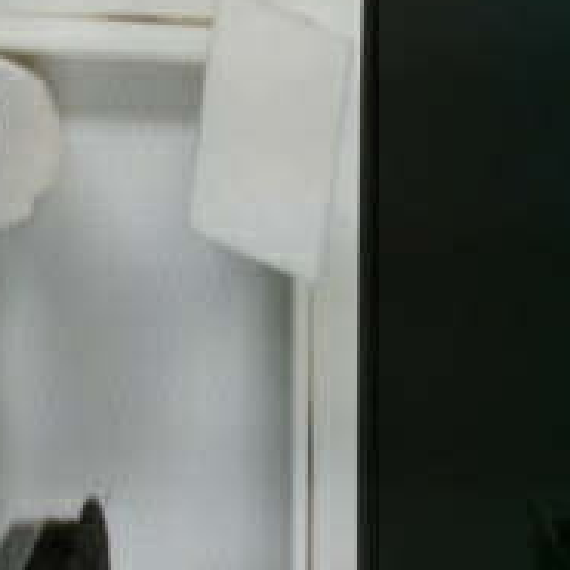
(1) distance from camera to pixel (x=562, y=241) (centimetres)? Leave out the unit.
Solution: 25.2
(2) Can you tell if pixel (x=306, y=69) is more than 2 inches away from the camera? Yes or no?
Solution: yes
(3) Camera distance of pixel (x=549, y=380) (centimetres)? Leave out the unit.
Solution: 25.8
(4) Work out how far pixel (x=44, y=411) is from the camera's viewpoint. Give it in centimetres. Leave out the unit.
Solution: 23.1
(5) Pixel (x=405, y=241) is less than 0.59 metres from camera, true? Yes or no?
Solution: yes
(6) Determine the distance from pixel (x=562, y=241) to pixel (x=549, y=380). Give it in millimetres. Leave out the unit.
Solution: 42
